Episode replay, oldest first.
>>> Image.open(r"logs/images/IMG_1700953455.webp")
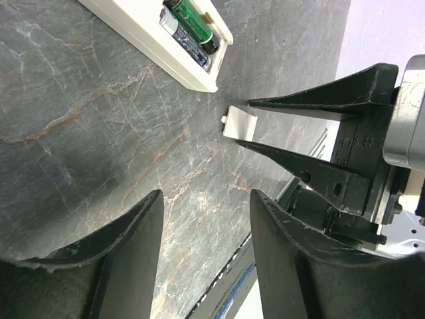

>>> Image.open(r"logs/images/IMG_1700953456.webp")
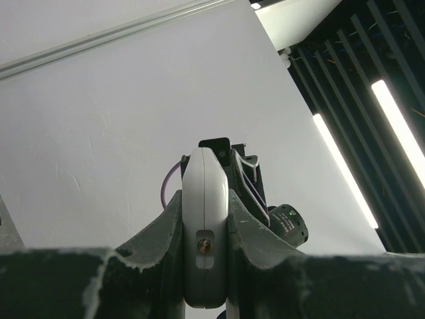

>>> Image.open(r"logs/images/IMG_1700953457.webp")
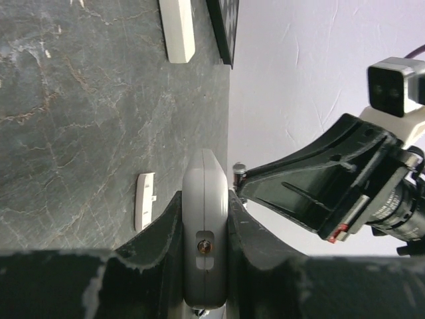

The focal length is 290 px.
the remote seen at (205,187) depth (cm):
10
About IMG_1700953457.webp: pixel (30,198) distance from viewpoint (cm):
13
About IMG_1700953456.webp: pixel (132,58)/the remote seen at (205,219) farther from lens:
pixel (132,58)
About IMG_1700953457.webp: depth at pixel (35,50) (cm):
13
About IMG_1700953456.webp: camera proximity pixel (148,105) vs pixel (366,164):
pixel (148,105)
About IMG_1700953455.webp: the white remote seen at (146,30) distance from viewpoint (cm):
11
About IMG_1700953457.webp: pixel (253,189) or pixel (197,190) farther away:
pixel (253,189)
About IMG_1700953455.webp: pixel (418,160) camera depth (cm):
13
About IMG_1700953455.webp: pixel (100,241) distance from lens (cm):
8
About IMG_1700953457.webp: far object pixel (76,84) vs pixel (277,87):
pixel (277,87)
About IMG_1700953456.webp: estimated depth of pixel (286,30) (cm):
207
